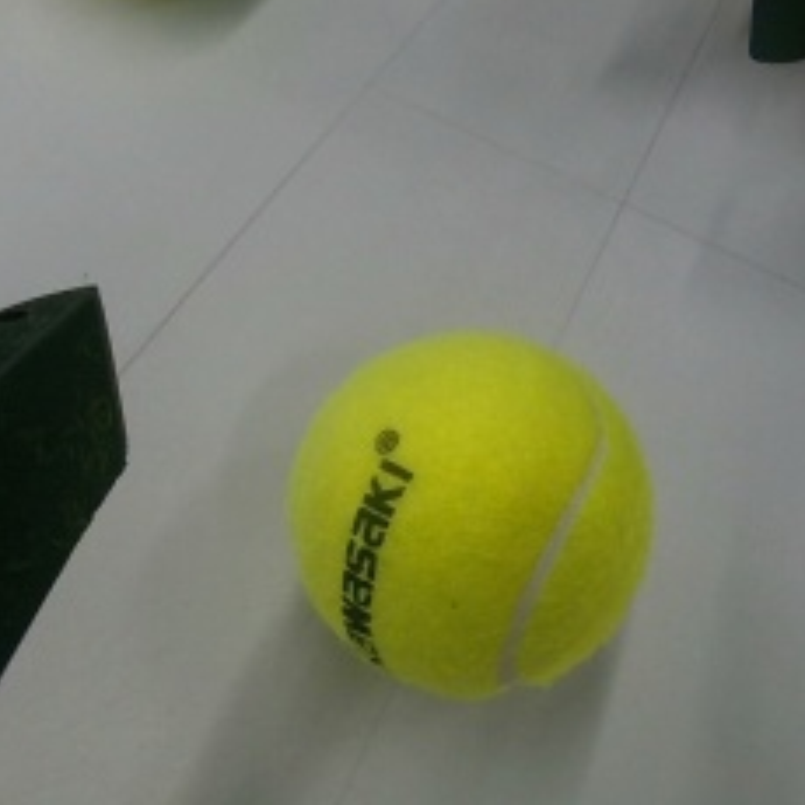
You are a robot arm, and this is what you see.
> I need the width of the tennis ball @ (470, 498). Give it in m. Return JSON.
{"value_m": 0.06}
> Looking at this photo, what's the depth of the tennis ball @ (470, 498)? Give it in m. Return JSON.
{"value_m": 0.11}
